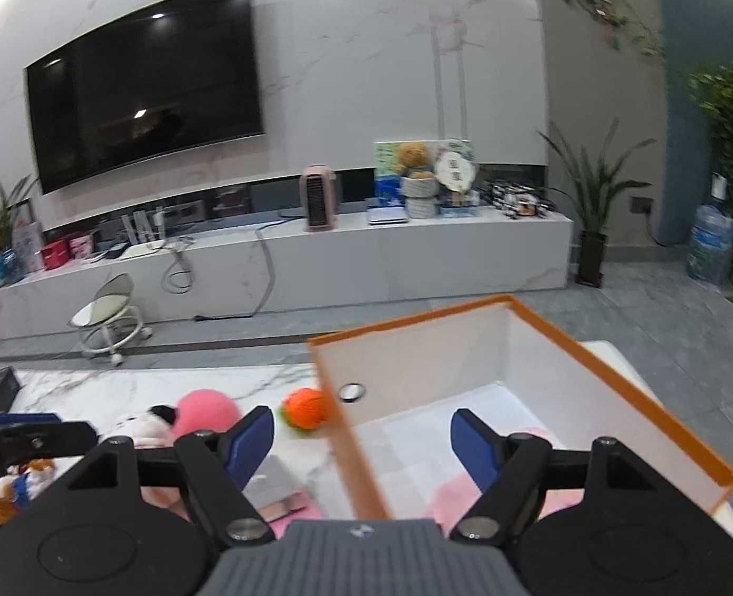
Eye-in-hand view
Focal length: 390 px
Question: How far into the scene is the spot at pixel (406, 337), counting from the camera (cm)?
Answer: ~37.0 centimetres.

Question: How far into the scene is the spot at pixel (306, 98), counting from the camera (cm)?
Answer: ~142.2 centimetres.

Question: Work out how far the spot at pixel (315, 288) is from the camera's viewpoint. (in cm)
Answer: ~149.3 centimetres.

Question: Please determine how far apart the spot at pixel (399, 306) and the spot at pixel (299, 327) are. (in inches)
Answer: ~15.0 inches.

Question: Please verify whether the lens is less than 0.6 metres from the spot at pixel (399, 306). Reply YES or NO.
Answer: NO.

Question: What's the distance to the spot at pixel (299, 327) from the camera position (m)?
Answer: ~1.404 metres.

